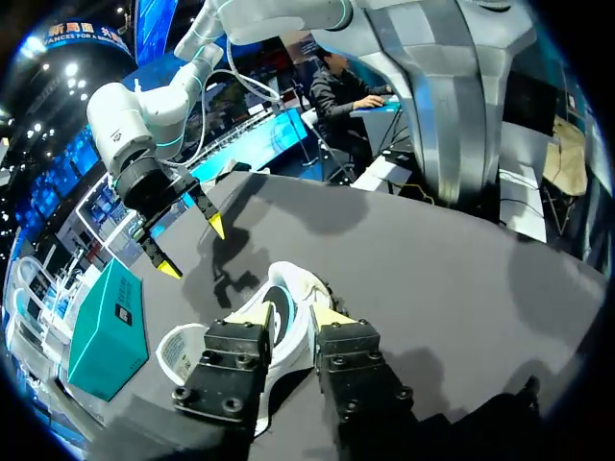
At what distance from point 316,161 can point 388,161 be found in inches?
68.53

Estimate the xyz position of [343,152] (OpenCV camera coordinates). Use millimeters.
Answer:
(351, -638, 1561)

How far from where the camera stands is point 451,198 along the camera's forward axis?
0.529 m

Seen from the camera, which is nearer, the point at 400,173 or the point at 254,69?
the point at 400,173

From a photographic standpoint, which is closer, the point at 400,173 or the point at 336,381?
the point at 336,381

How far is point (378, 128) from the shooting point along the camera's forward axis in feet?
3.194

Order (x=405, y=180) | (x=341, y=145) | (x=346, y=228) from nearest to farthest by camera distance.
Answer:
1. (x=346, y=228)
2. (x=405, y=180)
3. (x=341, y=145)

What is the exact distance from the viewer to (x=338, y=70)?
1084 mm

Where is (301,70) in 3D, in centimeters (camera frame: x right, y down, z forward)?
(1.2, -386.7, 382.6)

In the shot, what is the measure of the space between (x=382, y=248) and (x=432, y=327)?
146 mm

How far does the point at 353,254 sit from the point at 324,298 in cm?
14.2

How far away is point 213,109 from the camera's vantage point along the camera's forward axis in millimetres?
2121

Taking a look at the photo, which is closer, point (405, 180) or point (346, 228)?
point (346, 228)

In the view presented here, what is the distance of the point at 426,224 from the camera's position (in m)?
0.289

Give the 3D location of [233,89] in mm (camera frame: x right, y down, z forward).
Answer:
(-888, -1840, 2100)

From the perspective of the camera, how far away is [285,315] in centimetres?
18.3

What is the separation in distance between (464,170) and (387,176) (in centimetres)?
37.2

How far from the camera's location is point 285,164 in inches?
109.09

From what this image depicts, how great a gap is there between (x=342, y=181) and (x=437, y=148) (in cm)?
143.0

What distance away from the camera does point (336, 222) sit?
383 mm

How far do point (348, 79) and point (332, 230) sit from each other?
4.454 ft

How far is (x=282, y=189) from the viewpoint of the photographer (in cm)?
57.0

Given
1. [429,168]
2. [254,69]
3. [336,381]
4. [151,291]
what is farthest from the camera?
[254,69]
